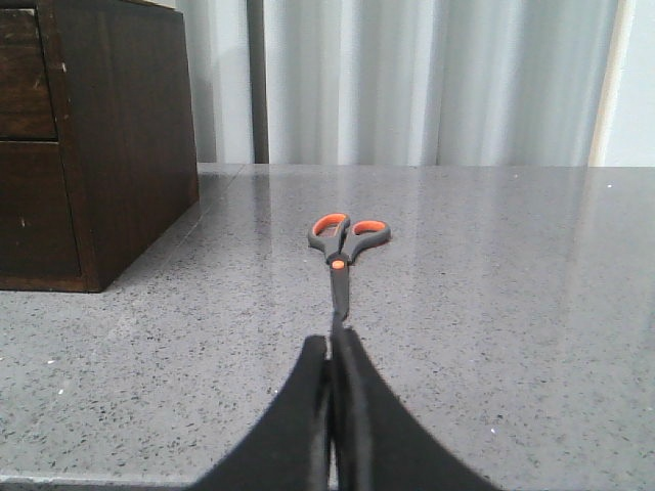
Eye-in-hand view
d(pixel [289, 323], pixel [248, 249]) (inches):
5.5
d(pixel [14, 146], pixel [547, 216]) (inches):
20.0
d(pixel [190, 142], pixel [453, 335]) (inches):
14.9
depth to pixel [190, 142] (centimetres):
57.2
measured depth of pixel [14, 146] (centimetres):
33.3
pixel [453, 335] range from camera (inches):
13.0
